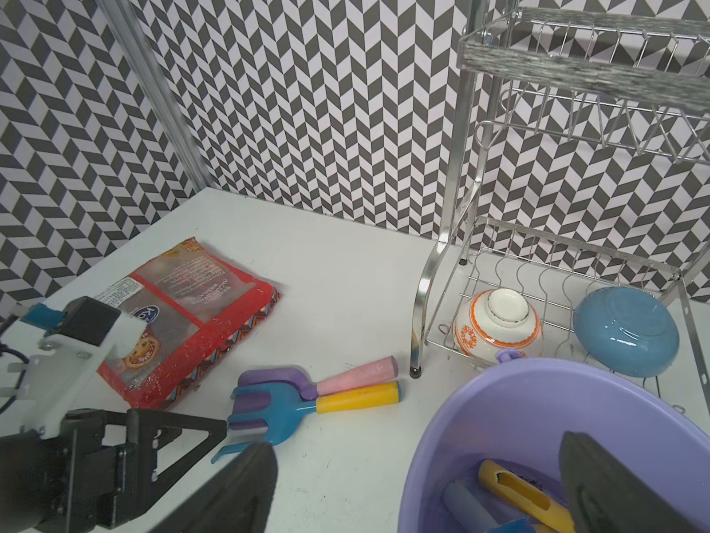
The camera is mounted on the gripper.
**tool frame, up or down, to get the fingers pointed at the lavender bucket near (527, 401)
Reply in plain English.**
For pointing at the lavender bucket near (527, 401), the required vertical shift in the gripper's frame is down.

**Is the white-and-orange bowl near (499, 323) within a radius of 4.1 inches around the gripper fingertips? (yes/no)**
No

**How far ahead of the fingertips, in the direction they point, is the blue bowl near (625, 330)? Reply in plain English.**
Only counting the approach direction, the blue bowl near (625, 330) is forward of the fingertip plane by 22.1 centimeters.

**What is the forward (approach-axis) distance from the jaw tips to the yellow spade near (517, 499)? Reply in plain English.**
Along where the gripper points, the separation between its tips and the yellow spade near (517, 499) is 10.1 centimeters.

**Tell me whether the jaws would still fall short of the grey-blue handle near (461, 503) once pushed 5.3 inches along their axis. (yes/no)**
No

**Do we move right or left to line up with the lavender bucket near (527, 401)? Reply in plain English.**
The lavender bucket near (527, 401) lies to the gripper's right.

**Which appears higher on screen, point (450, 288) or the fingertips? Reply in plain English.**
Point (450, 288) is higher in the picture.

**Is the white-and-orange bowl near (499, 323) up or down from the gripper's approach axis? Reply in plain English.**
For pointing at the white-and-orange bowl near (499, 323), the required vertical shift in the gripper's frame is down.

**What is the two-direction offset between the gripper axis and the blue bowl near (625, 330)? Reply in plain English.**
The in-plane displacement from the gripper axis to the blue bowl near (625, 330) amounts to 25.9 centimeters right and 11.4 centimeters down.

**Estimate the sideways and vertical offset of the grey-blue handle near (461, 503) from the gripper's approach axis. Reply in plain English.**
To line the gripper up with the grey-blue handle near (461, 503) in its own frame, it should move 5.8 centimeters right and 21.5 centimeters down.

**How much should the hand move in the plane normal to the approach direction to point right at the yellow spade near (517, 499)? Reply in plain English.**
The alignment correction needed for the yellow spade near (517, 499) in the tool frame is 10.9 centimeters right and 20.7 centimeters down.

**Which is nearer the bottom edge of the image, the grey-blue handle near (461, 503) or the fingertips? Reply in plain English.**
The grey-blue handle near (461, 503) is nearer the bottom of the image than the fingertips.

